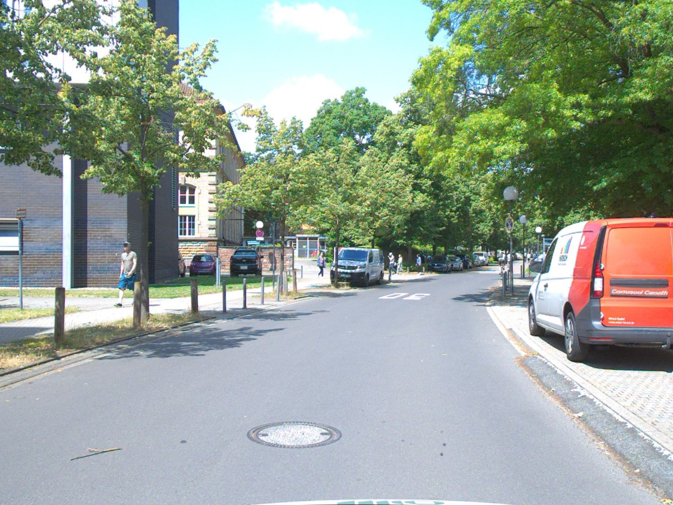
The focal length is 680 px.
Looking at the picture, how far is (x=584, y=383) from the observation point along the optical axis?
288 inches

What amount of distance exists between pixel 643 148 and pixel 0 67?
1889 centimetres

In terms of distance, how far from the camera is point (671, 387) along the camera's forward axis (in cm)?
707

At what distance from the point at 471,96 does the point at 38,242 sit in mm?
17587

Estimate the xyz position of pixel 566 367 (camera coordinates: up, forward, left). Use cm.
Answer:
(-134, 826, -282)

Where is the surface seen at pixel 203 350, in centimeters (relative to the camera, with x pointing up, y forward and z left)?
(-146, 1070, 208)

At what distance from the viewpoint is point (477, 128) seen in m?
18.6

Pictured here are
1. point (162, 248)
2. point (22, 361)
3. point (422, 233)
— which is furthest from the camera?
point (422, 233)

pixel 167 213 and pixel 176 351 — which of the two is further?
pixel 167 213

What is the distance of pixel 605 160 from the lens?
70.2 ft

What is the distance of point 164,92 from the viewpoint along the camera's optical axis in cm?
1380

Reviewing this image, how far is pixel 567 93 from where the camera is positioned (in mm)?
20307

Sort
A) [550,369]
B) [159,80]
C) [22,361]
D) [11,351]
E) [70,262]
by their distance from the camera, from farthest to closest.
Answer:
[70,262] → [159,80] → [11,351] → [22,361] → [550,369]

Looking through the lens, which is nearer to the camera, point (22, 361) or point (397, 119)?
point (22, 361)

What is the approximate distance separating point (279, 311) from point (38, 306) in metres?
6.75

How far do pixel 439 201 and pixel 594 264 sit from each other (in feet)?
163

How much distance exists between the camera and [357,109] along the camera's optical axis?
65.6 metres

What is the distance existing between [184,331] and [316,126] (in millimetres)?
55028

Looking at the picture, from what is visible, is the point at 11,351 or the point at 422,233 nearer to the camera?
the point at 11,351

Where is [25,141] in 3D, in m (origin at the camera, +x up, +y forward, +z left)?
(1.41, 9.14, 4.14)

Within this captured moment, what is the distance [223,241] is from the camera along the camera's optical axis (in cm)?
6062

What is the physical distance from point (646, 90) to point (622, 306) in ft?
31.5

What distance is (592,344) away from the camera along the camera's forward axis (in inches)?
334
